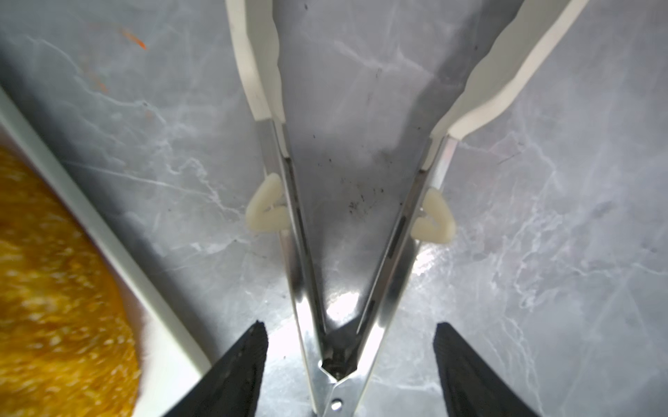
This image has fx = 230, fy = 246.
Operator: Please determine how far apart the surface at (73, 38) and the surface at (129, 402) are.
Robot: 15.7 cm
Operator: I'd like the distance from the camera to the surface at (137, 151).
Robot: 10.7 cm
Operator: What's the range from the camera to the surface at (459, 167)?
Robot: 11.3 cm
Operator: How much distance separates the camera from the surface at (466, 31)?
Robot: 10.3 cm
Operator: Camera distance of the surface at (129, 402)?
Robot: 11.3 cm
